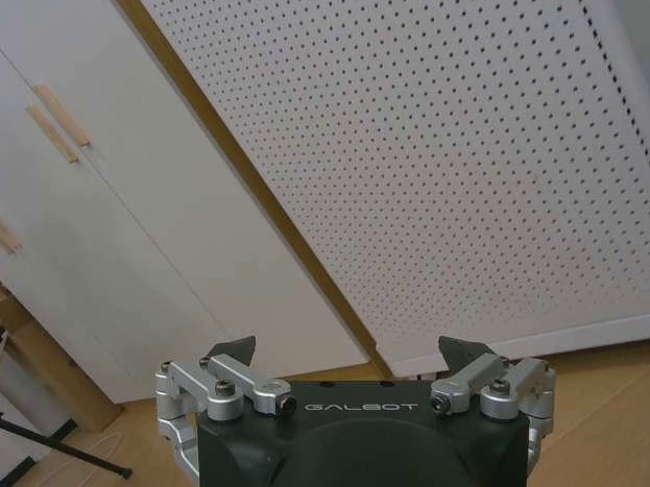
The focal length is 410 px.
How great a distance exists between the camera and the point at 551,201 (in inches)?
22.54

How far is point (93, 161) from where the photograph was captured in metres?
0.897

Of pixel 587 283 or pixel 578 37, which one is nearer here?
pixel 578 37

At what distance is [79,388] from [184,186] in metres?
1.165

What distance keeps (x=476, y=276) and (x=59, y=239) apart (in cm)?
106.3

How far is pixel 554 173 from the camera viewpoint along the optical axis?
55.2 centimetres

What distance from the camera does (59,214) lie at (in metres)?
1.049

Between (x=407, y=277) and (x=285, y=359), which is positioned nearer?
(x=407, y=277)

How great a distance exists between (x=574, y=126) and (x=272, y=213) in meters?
0.529

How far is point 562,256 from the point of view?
0.607m

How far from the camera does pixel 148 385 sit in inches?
55.70

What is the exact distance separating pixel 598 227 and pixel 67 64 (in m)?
0.957

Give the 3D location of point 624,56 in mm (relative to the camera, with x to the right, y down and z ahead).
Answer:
(341, -213, 466)

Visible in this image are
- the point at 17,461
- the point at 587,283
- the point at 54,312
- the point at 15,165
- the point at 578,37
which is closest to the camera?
the point at 578,37

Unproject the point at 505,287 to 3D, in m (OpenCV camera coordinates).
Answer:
(0.299, 0.073, 0.675)

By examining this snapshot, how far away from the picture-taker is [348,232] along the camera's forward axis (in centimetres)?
75.6

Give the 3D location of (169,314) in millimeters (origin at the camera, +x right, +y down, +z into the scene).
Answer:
(-416, 192, 1097)

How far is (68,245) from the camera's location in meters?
1.113

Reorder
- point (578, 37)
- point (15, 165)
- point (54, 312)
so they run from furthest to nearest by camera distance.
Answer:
point (54, 312) → point (15, 165) → point (578, 37)

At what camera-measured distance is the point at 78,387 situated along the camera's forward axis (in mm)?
1539

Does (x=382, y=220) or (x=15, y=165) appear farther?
(x=15, y=165)

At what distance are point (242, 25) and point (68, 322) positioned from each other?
1.203 meters

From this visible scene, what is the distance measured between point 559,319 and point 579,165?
0.268 metres
